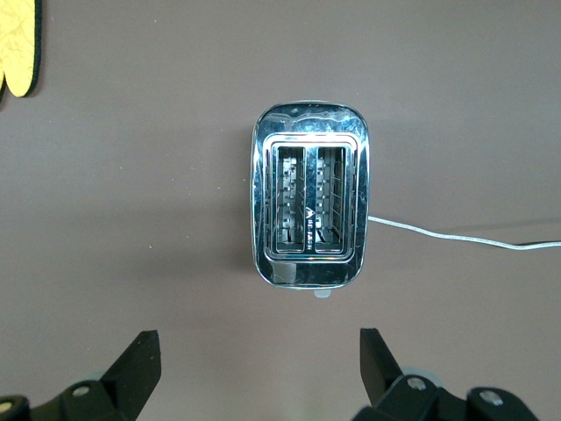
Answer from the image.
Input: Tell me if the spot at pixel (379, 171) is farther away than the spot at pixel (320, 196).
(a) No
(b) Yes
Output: b
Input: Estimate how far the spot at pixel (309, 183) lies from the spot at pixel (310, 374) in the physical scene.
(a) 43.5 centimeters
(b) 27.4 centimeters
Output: a
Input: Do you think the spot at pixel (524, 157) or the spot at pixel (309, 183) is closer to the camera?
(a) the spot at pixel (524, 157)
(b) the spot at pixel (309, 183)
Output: b
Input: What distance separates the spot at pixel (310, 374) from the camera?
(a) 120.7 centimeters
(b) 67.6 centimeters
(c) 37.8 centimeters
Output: b
